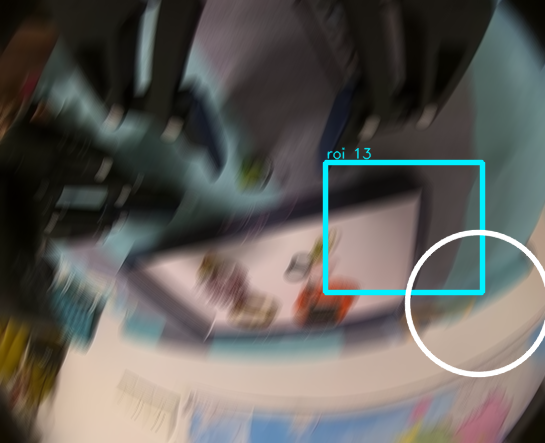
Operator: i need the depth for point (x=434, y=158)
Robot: 115 mm
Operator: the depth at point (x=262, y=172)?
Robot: 137 mm
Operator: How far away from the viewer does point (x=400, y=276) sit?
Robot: 202 mm
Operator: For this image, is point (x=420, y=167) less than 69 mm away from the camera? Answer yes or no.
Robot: no
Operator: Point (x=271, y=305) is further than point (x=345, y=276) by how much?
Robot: 50 mm
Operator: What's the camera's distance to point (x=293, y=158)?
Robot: 133 mm
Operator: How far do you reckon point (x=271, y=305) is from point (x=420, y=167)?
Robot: 229 mm
